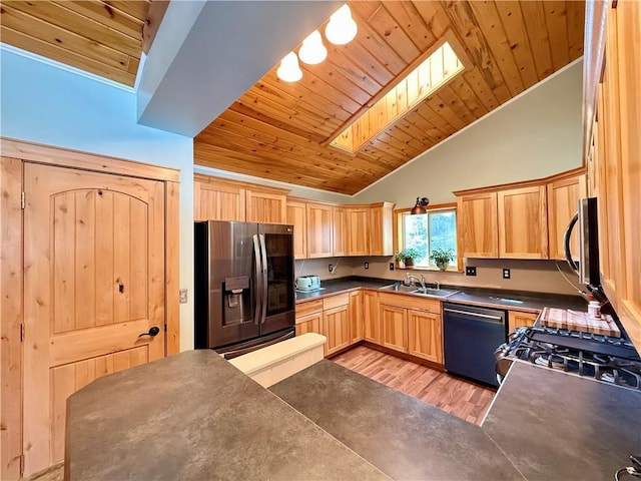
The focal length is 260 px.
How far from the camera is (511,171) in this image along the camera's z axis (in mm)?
3109

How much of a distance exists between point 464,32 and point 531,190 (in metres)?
1.64

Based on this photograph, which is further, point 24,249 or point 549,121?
point 549,121

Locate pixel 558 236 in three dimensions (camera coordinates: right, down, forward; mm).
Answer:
(2267, -33, 2496)

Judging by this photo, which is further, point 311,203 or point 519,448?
point 311,203

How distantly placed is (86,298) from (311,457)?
1792 mm

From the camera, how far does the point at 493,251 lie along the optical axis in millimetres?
2926

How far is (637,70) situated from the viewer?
1.49 feet

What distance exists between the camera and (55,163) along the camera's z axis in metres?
1.55

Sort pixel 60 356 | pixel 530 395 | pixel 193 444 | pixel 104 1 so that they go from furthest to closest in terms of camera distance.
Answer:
pixel 60 356 > pixel 104 1 > pixel 530 395 > pixel 193 444

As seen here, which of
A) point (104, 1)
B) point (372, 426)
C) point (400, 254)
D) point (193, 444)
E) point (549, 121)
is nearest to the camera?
point (193, 444)

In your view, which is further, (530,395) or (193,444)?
(530,395)

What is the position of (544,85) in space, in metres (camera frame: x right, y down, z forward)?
(2.46, -1.70, 2.88)

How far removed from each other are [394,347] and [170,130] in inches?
136

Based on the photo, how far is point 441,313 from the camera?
3074 millimetres

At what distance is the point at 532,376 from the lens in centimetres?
119

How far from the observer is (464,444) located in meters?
0.73

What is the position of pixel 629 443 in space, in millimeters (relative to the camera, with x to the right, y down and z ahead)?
(908, 596, 770)

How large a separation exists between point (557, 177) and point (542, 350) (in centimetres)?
189

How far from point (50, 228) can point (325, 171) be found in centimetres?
284

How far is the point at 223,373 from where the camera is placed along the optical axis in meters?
1.02

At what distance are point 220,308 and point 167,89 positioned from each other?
1590 mm

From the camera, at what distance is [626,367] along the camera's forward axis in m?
1.20
